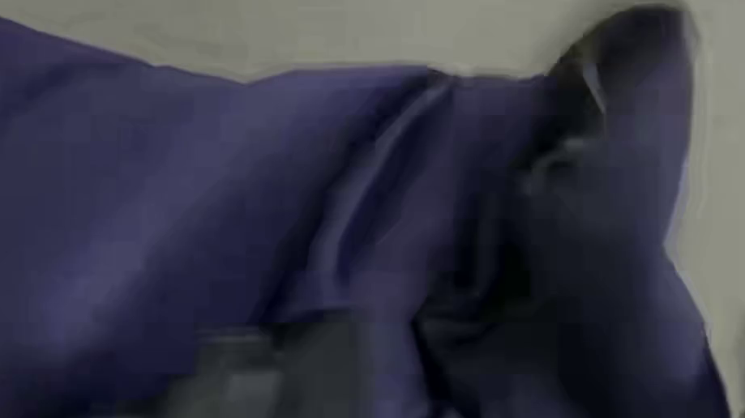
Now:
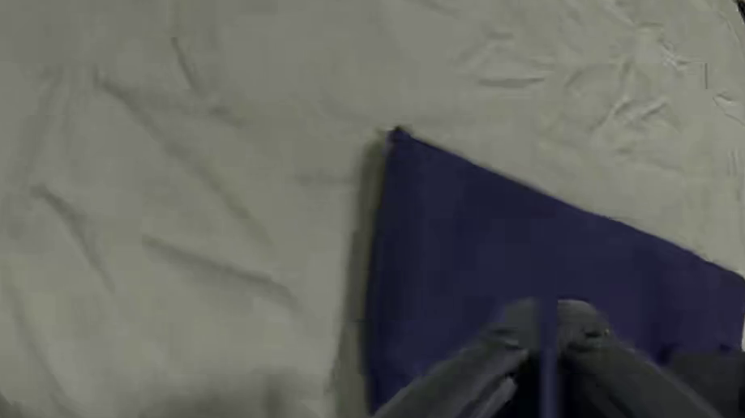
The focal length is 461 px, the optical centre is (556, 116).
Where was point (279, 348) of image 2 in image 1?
out of view
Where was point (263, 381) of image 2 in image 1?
out of view
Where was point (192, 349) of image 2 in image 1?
out of view
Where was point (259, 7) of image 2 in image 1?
out of view
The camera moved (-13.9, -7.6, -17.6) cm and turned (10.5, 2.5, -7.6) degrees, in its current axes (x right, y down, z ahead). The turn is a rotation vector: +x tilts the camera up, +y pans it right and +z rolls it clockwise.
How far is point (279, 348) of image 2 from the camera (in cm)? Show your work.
Match in image 1: out of view, so can't triangulate
Depth ≈ 13.5 cm
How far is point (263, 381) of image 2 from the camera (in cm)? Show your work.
Match in image 1: out of view, so can't triangulate
Depth ≈ 12.4 cm
